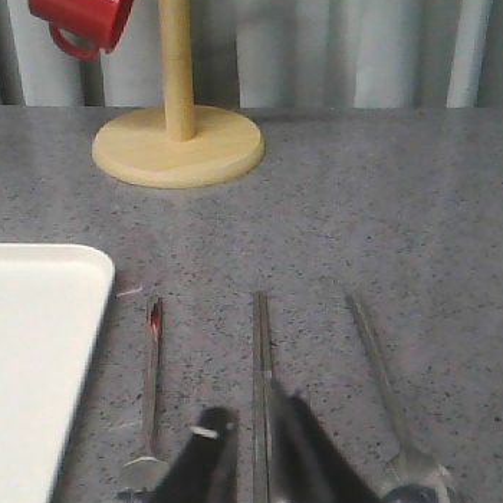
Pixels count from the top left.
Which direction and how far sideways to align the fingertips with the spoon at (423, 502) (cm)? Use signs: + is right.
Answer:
+7.5
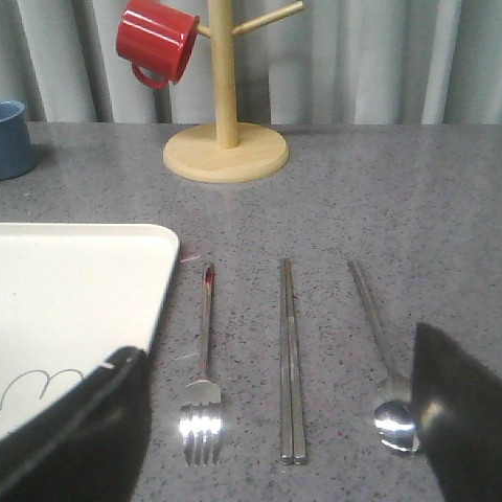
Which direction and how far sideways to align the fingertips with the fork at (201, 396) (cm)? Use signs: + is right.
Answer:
-4.9
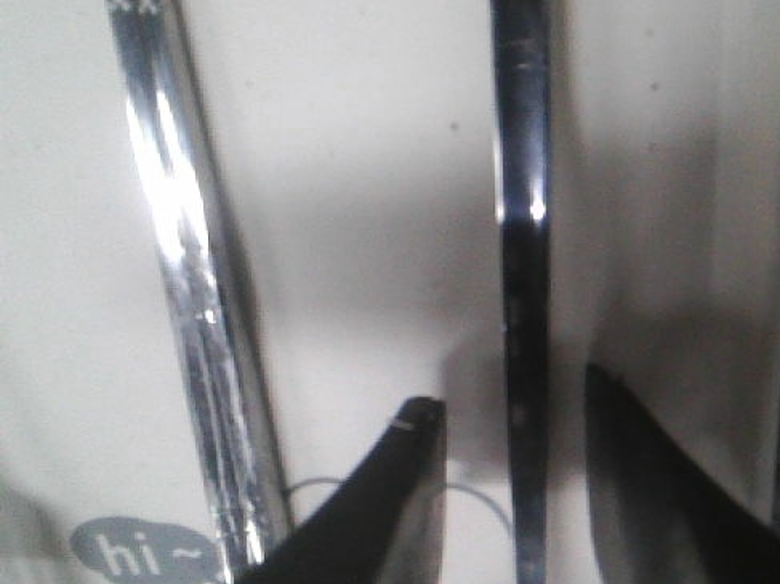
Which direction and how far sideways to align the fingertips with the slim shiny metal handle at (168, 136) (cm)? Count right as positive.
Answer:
-5.5
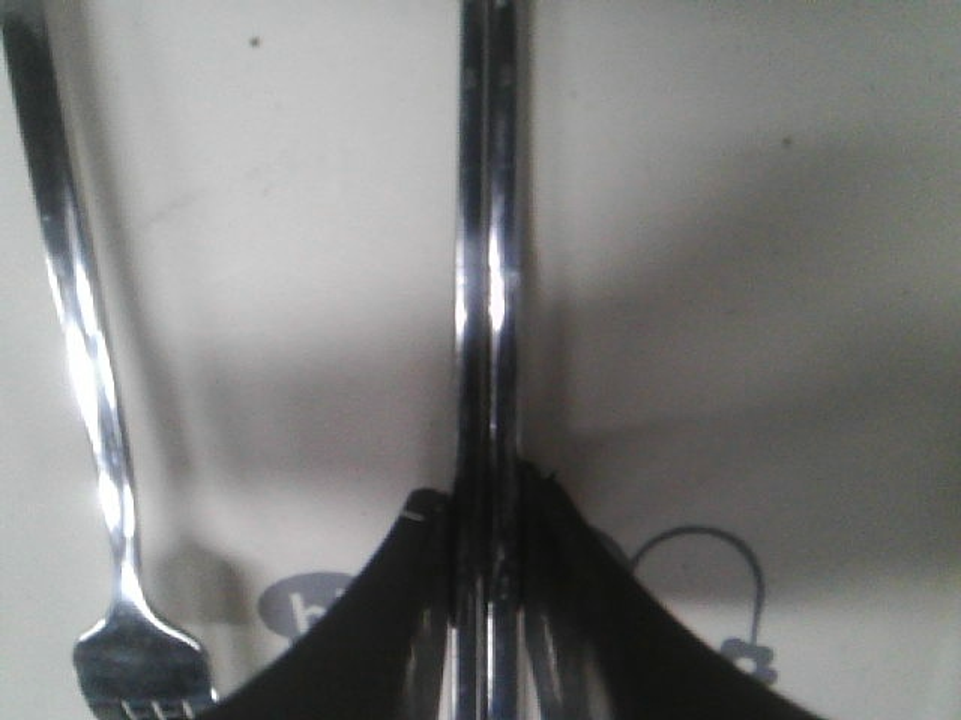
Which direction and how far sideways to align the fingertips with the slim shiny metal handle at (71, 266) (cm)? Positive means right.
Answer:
-6.7
